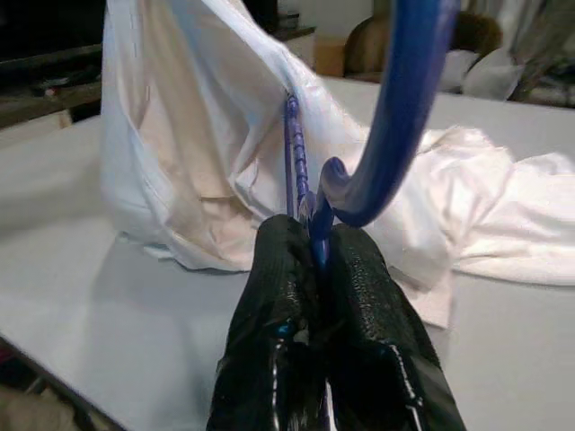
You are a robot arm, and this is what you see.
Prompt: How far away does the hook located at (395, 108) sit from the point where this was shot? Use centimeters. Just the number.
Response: 4.6

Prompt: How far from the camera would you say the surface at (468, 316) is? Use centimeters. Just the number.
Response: 24.6

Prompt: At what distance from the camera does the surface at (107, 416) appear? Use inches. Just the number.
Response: 7.9

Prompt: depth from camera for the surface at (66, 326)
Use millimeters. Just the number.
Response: 248

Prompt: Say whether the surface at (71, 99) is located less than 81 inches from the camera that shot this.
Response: yes

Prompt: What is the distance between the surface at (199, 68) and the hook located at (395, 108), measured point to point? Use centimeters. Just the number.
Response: 19.9

